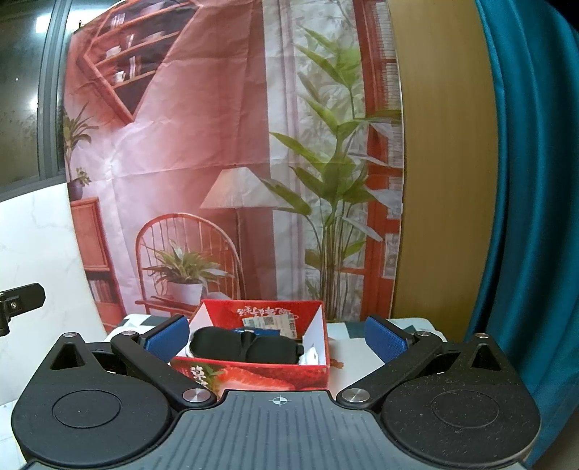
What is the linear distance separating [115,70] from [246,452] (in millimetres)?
1118

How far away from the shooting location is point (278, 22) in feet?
1.947

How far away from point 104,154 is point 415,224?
1.092 meters

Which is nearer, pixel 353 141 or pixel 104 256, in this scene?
pixel 353 141

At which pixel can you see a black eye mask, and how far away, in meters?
(246,345), 0.533 meters

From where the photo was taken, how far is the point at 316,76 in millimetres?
649

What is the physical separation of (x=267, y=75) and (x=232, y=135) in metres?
0.212

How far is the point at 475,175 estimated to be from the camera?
65.2 centimetres

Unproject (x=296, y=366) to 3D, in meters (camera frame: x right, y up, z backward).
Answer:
(0.035, -0.199, -0.440)

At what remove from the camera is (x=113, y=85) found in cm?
70.9

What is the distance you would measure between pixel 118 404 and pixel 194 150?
830mm

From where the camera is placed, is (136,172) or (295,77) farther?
(136,172)

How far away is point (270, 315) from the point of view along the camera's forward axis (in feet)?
2.194

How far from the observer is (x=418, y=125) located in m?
0.639

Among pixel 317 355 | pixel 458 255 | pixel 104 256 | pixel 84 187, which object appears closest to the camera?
pixel 317 355

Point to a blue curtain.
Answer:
(524, 216)

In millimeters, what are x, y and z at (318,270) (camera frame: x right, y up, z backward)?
(136, -57, -853)

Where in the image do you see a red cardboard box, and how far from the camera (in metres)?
(253, 373), 0.454 metres

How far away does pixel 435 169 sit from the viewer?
674mm

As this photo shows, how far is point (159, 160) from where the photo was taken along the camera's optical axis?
2.596ft
